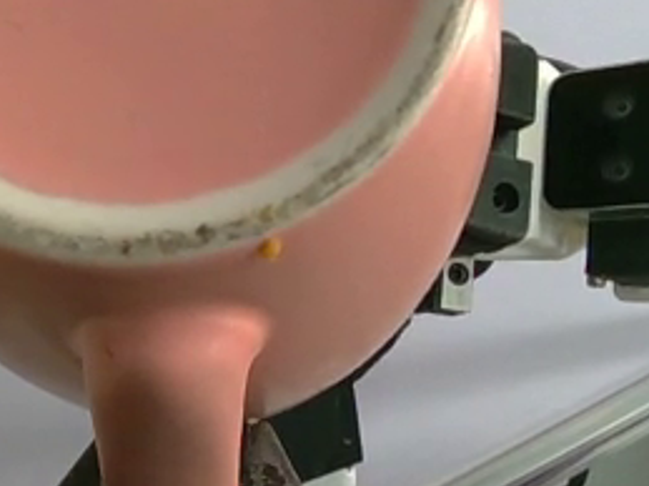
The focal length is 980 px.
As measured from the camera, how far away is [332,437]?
36.6 centimetres

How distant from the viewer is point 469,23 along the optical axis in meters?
0.08

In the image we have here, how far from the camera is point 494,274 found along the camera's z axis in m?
0.77

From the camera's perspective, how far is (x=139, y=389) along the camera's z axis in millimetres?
82

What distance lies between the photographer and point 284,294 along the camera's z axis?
83 millimetres

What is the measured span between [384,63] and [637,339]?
80.2cm

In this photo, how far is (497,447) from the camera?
83.0cm

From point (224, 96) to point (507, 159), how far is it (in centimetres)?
18.4

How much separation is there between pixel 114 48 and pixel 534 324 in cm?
75.0

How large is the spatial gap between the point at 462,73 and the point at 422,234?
0.02 metres

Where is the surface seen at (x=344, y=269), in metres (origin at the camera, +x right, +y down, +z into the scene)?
(0.002, 0.002, 0.085)

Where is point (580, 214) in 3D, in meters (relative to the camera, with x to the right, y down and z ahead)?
(0.071, -0.008, 0.279)

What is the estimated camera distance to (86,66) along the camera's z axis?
0.253 feet

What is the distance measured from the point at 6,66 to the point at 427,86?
0.03 metres

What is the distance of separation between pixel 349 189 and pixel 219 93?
0.50 inches

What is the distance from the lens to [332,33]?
0.261 feet

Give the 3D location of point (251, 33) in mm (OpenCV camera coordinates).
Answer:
(-6, -17, 79)

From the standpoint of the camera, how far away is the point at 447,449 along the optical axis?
81.6 centimetres
